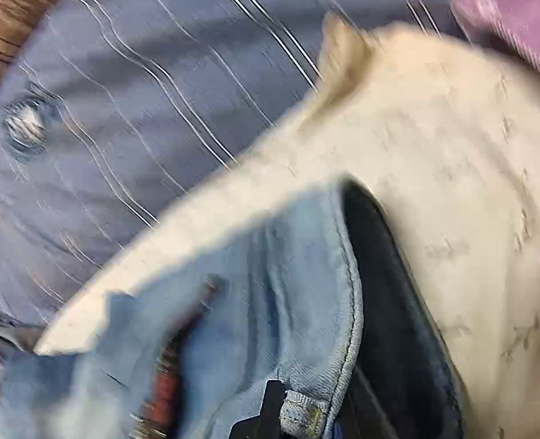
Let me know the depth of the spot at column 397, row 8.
13.8 in.
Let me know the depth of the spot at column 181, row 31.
15.9 in.
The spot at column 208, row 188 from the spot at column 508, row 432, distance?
16.1 in.
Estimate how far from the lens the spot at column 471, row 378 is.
5.0 in.
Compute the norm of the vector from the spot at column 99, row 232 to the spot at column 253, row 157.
11.8 in.
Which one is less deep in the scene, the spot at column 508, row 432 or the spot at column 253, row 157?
The spot at column 508, row 432.
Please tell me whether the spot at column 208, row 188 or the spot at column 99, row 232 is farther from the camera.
The spot at column 99, row 232.
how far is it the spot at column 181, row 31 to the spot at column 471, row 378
18.4 in.
